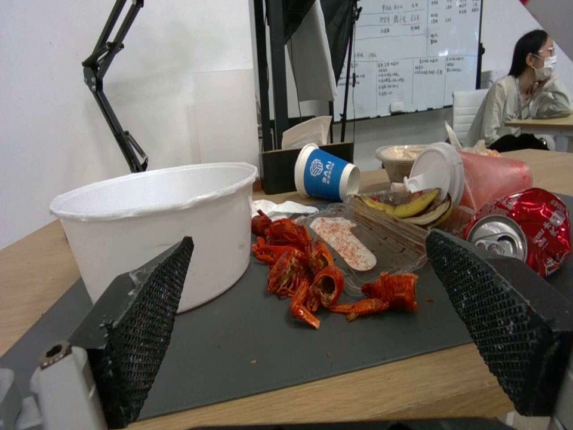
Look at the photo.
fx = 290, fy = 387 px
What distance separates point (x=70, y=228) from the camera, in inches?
It's 10 in away.

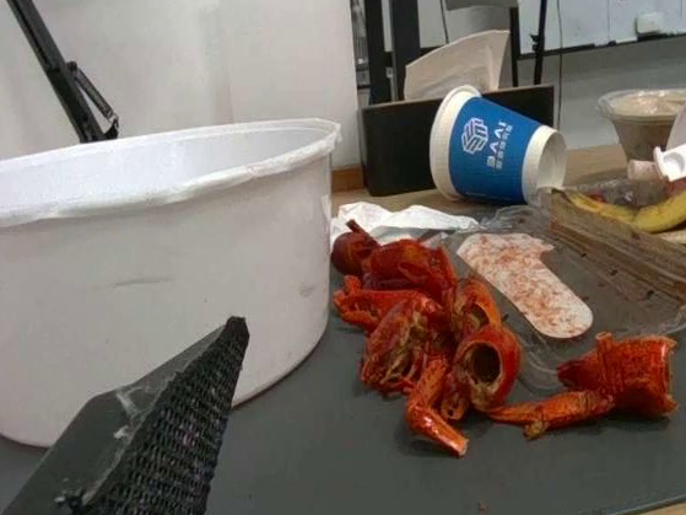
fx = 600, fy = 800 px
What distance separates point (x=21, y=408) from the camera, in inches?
It's 11 in away.

